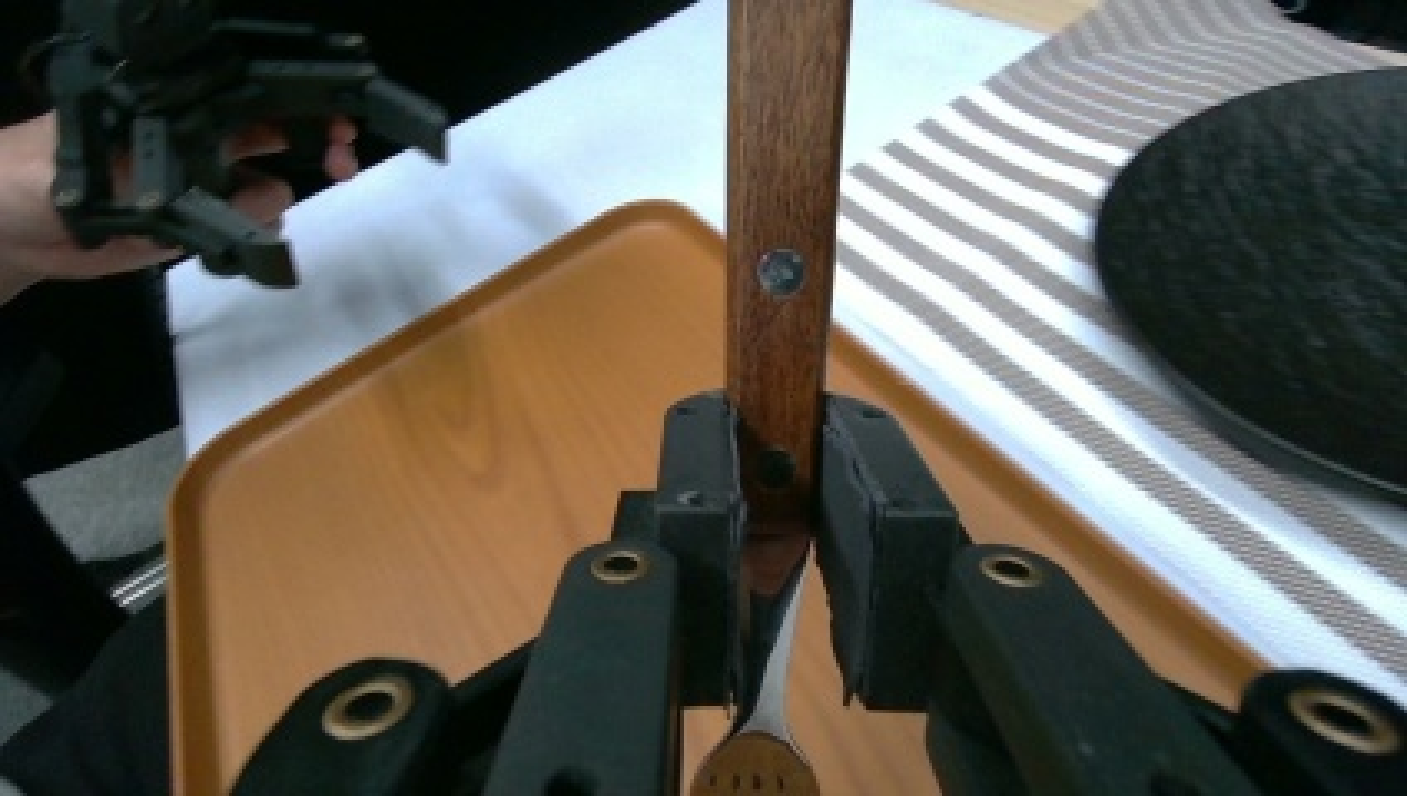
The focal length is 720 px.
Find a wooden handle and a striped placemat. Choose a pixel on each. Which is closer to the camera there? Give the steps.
Wooden handle: pixel (788, 38), depth ~ 7.8 cm
Striped placemat: pixel (970, 293), depth ~ 29.1 cm
Depths: 7.8 < 29.1
Closer: wooden handle
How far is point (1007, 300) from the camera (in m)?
0.284
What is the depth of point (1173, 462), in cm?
22.5
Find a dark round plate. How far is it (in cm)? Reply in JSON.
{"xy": [1252, 213], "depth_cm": 27.0}
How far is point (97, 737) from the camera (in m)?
0.299
